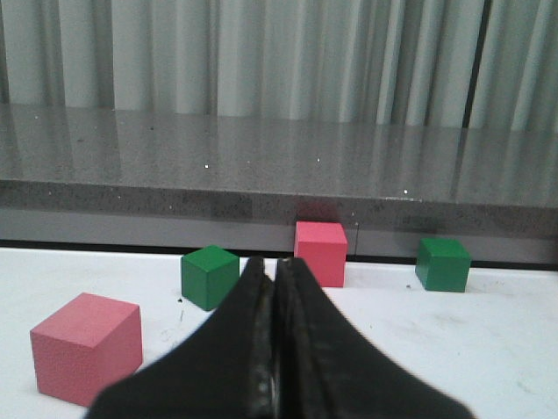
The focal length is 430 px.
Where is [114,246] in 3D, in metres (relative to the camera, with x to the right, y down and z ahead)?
(-0.229, 0.051, 0.605)

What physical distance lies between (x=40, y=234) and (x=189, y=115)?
1.975ft

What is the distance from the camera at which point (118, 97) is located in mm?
1137

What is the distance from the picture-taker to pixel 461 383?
0.40 m

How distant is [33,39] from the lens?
1.09m

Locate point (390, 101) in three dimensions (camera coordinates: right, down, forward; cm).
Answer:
(30.3, -29.2, 115.5)

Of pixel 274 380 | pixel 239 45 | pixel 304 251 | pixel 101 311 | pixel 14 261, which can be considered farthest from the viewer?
pixel 239 45

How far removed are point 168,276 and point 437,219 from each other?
357mm

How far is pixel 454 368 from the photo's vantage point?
1.349ft

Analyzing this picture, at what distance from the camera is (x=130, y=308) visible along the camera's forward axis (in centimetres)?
37.1

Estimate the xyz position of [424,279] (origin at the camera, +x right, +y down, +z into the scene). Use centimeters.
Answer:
(18.2, 8.8, 54.5)

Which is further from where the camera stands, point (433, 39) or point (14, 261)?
point (433, 39)

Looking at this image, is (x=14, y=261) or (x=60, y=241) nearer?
(x=14, y=261)

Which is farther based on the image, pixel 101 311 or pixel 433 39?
pixel 433 39

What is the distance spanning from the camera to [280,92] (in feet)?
3.82

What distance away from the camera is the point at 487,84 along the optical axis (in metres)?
1.13

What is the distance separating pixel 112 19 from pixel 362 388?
47.42 inches

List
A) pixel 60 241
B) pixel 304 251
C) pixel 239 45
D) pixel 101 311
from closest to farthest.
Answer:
pixel 101 311, pixel 304 251, pixel 60 241, pixel 239 45

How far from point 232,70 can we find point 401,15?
0.45 meters

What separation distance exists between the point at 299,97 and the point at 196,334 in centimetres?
111.2

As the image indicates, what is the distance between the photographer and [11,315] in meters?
0.45

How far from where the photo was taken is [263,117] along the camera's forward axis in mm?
1193

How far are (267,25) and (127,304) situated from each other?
940 millimetres
